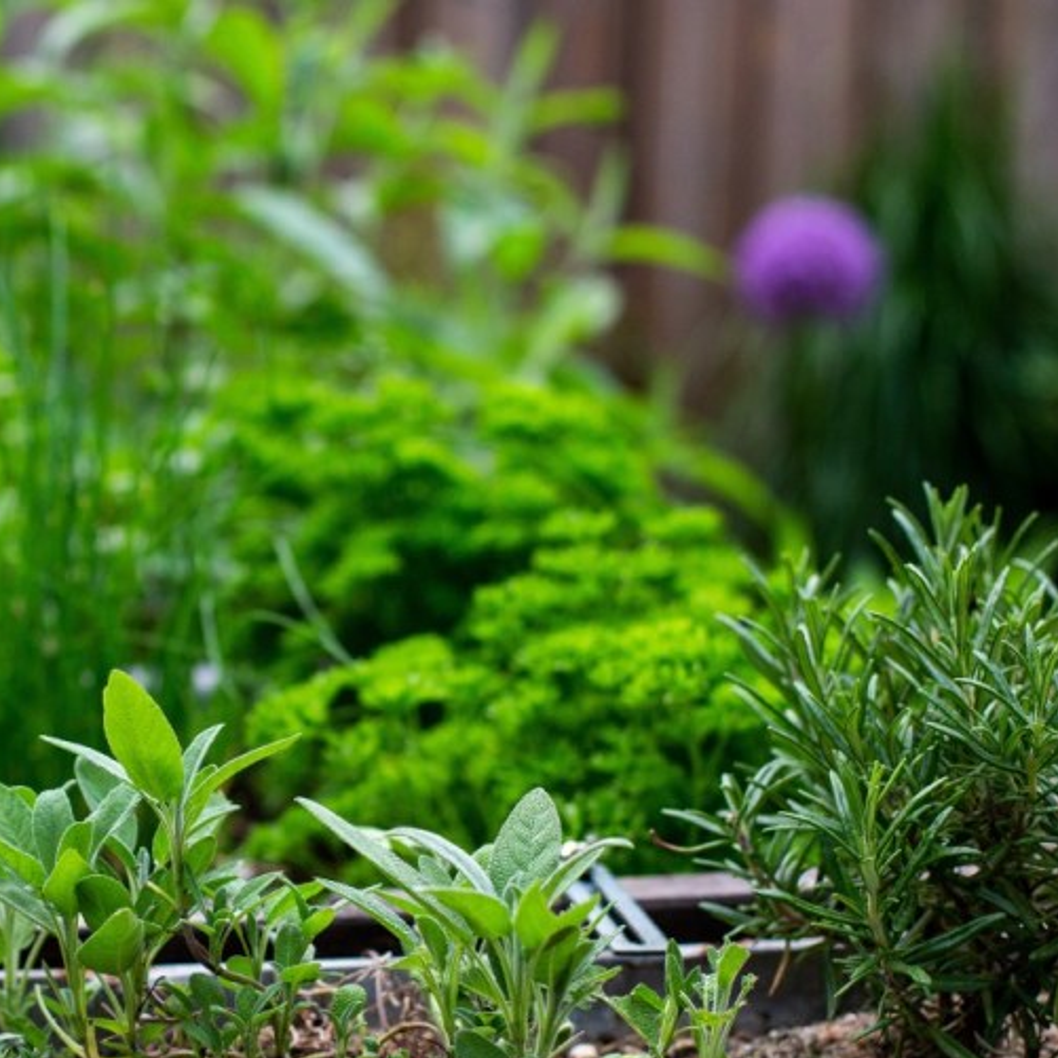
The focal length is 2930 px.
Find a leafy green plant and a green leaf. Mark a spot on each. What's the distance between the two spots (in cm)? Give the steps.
Leafy green plant: at (480, 613), depth ≈ 113.2 cm
Green leaf: at (315, 239), depth ≈ 163.8 cm
Offset in the image plane ≈ 21.9 cm
Depth offset = 163.8 - 113.2 = 50.6 cm
Distance = sqrt(offset in the image plane^2 + depth offset^2) = sqrt(21.9^2 + 50.6^2) = 55.1 cm
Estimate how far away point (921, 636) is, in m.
0.890
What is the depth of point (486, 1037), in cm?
80.2
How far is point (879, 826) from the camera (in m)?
0.860
